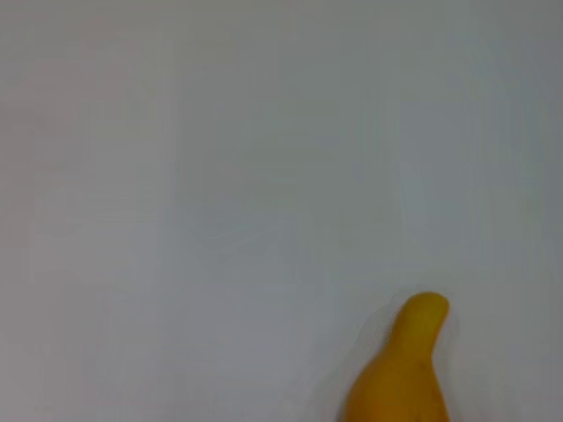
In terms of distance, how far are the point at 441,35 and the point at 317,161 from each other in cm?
10.5

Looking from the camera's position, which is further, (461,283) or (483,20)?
(483,20)

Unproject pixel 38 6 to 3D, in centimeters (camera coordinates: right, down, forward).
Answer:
(-12.7, -10.8, 30.4)

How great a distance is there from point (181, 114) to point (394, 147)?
0.10 meters

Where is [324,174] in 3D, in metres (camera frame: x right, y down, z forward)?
(0.019, -0.017, 0.261)

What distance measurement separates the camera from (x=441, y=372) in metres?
0.22

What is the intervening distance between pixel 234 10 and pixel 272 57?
0.04m

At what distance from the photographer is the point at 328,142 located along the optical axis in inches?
10.60

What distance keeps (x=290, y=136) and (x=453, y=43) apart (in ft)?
0.34

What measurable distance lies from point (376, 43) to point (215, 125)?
0.318ft

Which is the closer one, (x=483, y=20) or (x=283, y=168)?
(x=283, y=168)

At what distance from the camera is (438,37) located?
0.30m

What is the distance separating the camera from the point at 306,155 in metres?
0.27

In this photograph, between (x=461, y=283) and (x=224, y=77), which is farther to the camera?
(x=224, y=77)

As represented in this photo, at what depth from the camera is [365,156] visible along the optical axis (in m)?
0.27

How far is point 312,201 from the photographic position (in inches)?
10.00

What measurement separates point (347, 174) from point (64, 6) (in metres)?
0.18

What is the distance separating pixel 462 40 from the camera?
0.30m

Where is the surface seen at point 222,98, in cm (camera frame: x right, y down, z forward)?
(-2.8, -5.5, 28.0)

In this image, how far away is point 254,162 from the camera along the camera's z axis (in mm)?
262

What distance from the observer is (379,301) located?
0.766ft
